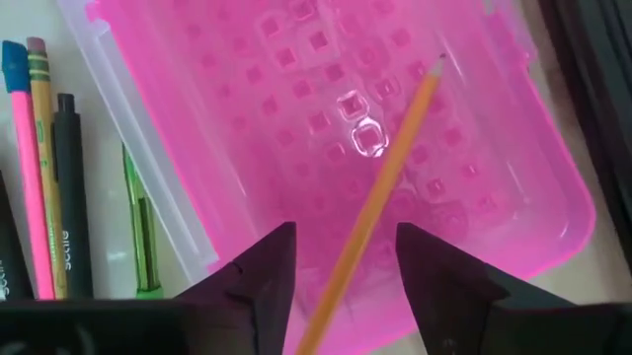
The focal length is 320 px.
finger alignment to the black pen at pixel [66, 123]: left: 0.13 m and up: 0.03 m
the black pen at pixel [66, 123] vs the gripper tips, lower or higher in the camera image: higher
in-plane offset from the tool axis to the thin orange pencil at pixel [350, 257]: right: 0.00 m and down: 0.02 m
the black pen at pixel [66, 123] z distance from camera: 0.15 m
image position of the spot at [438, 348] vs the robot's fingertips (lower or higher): lower
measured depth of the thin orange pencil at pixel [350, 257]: 0.14 m
